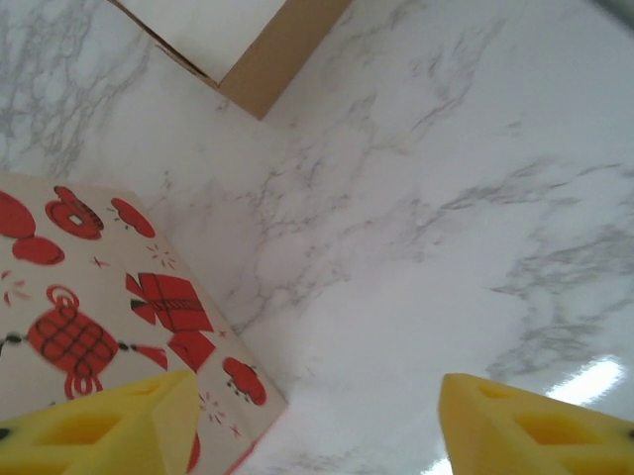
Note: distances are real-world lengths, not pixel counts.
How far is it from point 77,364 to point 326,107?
205 mm

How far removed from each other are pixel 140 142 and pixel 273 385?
0.714 ft

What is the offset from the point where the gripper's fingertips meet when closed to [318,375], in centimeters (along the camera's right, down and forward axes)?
(0.1, 5.5, 16.9)

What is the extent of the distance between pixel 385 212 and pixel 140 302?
158 millimetres

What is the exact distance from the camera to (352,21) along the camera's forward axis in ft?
0.850

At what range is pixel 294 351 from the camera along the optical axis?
26.8cm

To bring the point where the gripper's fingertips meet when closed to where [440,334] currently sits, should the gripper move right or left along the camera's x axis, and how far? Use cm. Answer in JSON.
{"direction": "right", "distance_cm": 7.5}

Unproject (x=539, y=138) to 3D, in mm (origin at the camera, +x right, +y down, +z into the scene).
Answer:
(128, -59, 222)

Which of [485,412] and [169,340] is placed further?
[169,340]

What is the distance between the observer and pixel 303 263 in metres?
0.267

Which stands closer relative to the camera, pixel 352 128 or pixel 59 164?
pixel 352 128

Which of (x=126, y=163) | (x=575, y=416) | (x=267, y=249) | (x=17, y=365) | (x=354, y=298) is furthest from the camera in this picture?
(x=126, y=163)

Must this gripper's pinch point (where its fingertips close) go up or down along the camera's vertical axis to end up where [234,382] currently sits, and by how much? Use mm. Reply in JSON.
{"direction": "down", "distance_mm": 52}

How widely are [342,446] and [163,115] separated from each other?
278 mm

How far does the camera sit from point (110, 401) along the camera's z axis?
0.243 ft

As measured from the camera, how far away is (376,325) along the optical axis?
25.0 cm

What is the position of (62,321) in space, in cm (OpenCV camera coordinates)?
(-11.5, 3.6, 17.5)

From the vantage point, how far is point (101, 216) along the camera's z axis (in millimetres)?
261

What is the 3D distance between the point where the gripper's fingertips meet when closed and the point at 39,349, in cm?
13.0

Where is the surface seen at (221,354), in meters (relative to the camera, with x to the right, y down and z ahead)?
(-0.061, 0.074, 0.251)

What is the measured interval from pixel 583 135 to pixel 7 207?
31.4 centimetres

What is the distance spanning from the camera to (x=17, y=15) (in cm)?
36.5

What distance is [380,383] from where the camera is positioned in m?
0.248

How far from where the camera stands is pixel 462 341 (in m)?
0.233

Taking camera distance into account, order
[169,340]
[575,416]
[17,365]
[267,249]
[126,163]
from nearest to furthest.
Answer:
1. [575,416]
2. [17,365]
3. [169,340]
4. [267,249]
5. [126,163]

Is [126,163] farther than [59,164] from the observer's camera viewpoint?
No

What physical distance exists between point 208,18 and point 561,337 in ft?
0.973
